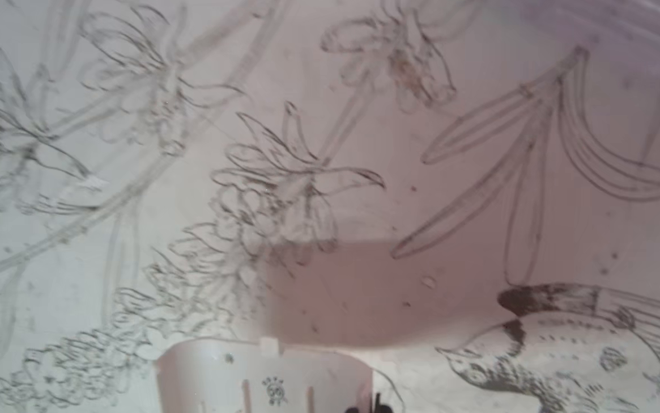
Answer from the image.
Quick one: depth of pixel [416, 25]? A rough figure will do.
Approximately 11 centimetres.
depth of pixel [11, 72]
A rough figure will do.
Approximately 13 centimetres.
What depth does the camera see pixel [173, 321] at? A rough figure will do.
Approximately 14 centimetres.
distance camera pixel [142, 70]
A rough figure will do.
Approximately 13 centimetres.
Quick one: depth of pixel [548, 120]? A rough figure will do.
Approximately 10 centimetres.
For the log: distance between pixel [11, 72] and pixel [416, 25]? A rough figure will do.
Approximately 13 centimetres.
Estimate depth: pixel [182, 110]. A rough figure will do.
Approximately 13 centimetres.
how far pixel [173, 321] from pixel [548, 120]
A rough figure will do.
Approximately 14 centimetres.
